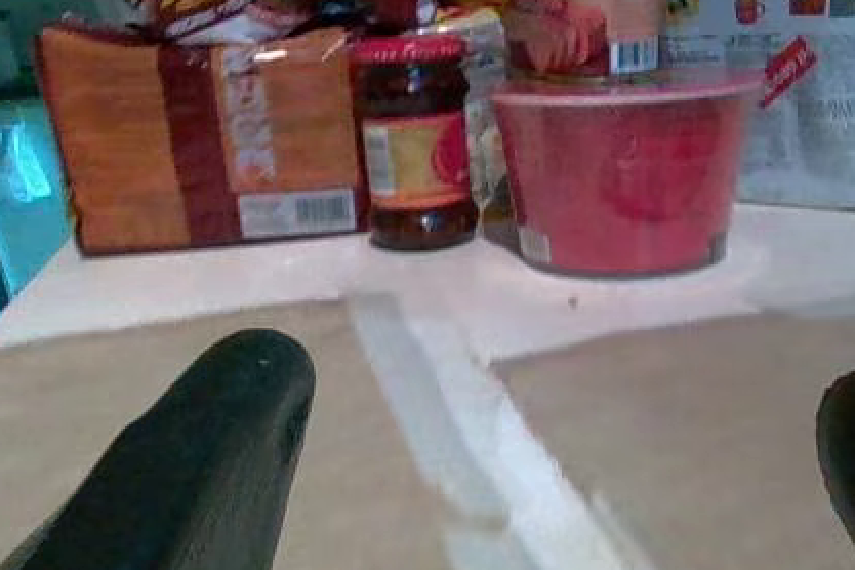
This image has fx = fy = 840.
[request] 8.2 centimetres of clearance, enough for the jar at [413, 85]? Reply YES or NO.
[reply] YES
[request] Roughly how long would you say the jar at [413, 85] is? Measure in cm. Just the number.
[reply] 11
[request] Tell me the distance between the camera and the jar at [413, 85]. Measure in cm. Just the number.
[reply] 41
